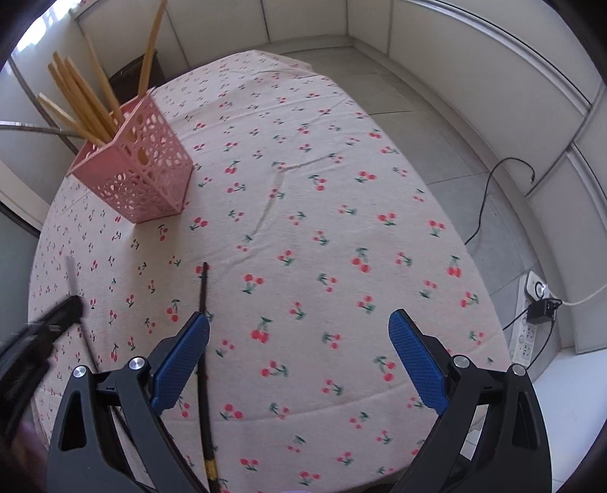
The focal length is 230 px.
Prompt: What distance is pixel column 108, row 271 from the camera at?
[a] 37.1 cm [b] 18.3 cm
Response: [b]

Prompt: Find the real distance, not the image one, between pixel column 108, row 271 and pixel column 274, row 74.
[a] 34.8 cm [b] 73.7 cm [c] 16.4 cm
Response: [a]

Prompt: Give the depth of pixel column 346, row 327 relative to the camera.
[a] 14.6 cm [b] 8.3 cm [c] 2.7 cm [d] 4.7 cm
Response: [a]

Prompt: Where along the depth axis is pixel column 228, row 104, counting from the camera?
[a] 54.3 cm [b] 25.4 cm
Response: [b]

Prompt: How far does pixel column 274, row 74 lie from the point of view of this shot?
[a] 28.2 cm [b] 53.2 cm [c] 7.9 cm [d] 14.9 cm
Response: [a]

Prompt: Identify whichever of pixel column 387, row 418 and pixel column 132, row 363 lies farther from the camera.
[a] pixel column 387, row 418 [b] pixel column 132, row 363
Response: [a]

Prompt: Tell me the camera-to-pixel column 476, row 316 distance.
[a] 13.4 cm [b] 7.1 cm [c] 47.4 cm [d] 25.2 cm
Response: [a]

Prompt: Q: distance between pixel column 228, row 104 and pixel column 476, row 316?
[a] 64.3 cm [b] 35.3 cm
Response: [b]

